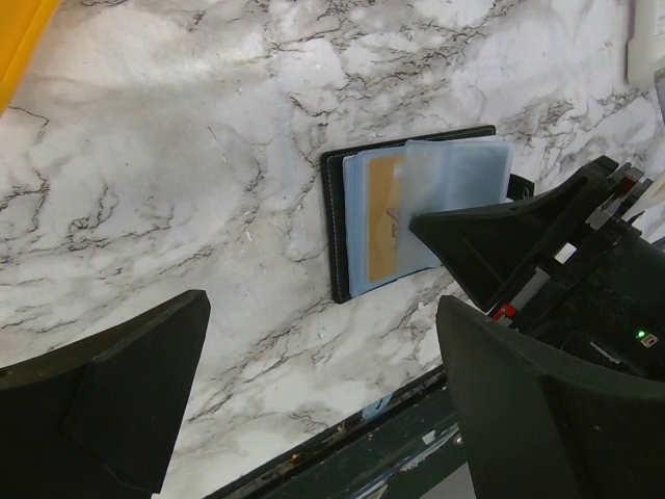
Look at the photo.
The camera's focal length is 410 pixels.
Input: Quick one: lateral offset from the jaws to the tan-gold credit card at (384, 168)? [millimetres] Answer in a sentence.
Output: That's 39 mm to the right.
Input: Please estimate how far the tan-gold credit card at (384, 168) lies ahead of the gripper tips along its pointing axis. [millimetres] Tell me briefly.
Output: Around 132 mm forward.
